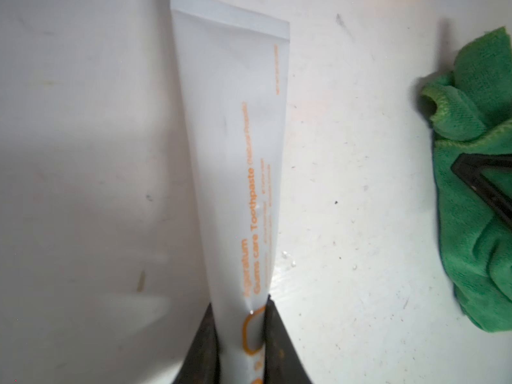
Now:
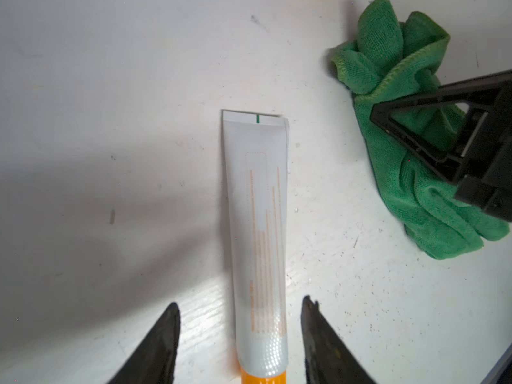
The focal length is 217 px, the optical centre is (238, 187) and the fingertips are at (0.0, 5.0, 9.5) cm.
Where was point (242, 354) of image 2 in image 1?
out of view
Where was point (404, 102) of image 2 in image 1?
[509, 161]
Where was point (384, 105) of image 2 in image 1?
[478, 158]
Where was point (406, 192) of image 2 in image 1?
[479, 259]
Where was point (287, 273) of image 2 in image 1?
[337, 343]
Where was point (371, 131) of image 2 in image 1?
[451, 183]
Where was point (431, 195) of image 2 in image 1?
[511, 271]
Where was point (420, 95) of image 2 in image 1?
out of view
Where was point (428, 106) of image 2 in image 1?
out of view
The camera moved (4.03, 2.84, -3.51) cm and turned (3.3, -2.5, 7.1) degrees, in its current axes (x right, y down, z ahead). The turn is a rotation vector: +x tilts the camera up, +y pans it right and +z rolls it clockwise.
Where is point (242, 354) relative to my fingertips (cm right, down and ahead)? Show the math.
Match in image 1: out of view, so can't triangulate
Depth ≈ 13.6 cm
Right of the camera ≈ 0.2 cm
Down from the camera ≈ 9.8 cm
From the fingertips = (right, down, depth) − fingertips = (0.2, 9.8, 13.6) − (0.0, 5.0, 9.5) = (0.2, 4.8, 4.1) cm
Would closing now pinch that exact spot? no
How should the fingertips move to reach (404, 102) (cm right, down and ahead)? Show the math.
Match in image 1: (509, 161)
Lens distortion: small
Without the rotation = (509, 161) rotated by (-3.3, 2.5, -7.1) degrees = (527, 137)
Shift in x = 527 − 404 = 123 px
Pixels from centre = 527 − 238 = 289 px
Depth = (focal length × move right − pixels from centre × move ahead) / shift = (217 × 4.03 − 289 × (-3.51)) / 123 = (874.51 − (-1014.39)) / 123 = 1888.9 / 123 = 15.4 cm
Right of the camera ≈ 11.9 cm
Down from the camera ≈ -5.6 cm
From the fingertips = (right, down, depth) − fingertips = (11.9, -5.6, 15.4) − (0.0, 5.0, 9.5) = (11.9, -10.6, 5.9) cm
Would closing now pinch that exact spot? no
